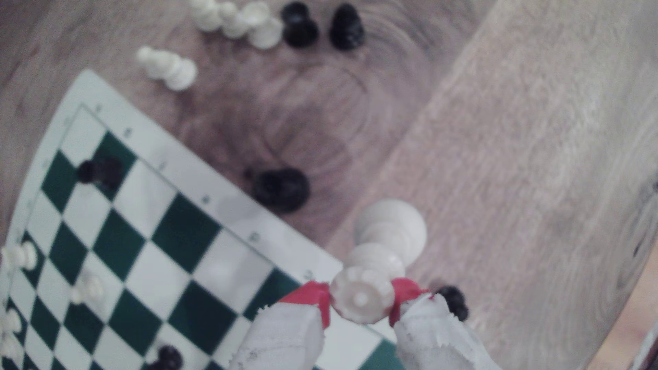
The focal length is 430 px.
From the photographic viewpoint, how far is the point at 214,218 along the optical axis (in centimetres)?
24.0

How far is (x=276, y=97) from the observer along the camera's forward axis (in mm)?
244

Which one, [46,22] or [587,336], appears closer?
[587,336]

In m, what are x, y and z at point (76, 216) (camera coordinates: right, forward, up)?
(-0.191, 0.241, -0.016)

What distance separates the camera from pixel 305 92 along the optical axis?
24.4 cm

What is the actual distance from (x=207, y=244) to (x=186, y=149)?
60 mm

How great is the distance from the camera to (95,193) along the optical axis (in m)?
0.242

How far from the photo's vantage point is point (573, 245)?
0.236 meters

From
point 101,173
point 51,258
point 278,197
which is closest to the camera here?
point 278,197

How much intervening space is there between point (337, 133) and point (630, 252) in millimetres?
225

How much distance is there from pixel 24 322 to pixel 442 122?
1.222 ft

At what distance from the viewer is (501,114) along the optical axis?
9.51 inches

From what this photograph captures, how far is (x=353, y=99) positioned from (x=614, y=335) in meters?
0.260

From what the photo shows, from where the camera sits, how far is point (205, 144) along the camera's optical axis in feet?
0.798

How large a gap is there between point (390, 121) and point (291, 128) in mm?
58

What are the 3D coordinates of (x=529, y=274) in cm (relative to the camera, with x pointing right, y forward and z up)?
(11.4, 23.5, -5.0)

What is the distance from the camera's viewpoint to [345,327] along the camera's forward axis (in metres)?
0.235

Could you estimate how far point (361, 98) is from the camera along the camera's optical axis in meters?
0.244

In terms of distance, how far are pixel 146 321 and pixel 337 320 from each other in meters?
0.126

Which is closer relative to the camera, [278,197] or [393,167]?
[278,197]

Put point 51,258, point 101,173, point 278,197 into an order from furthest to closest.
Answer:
1. point 51,258
2. point 101,173
3. point 278,197

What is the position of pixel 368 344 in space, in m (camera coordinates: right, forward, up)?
(0.014, 0.234, -0.089)
